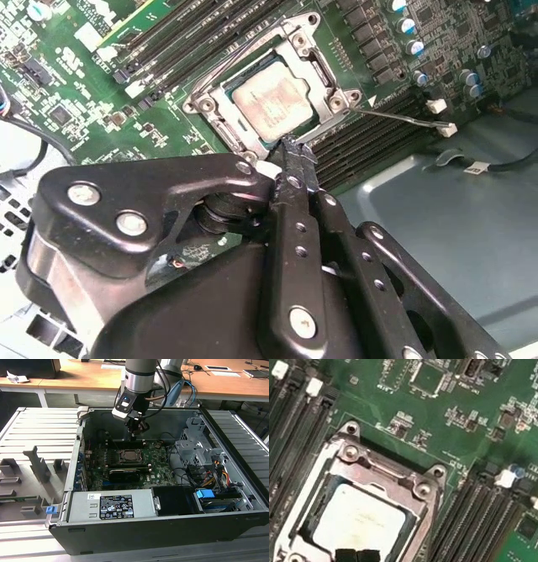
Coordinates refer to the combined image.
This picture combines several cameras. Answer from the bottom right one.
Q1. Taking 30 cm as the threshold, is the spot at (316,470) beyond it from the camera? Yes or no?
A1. No

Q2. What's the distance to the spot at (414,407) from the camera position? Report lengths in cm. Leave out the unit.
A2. 23.6

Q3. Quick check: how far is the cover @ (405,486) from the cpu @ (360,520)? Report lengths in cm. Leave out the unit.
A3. 3.2

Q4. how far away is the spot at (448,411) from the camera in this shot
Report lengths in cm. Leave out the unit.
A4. 23.9

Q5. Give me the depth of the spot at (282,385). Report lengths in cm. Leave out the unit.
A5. 21.7

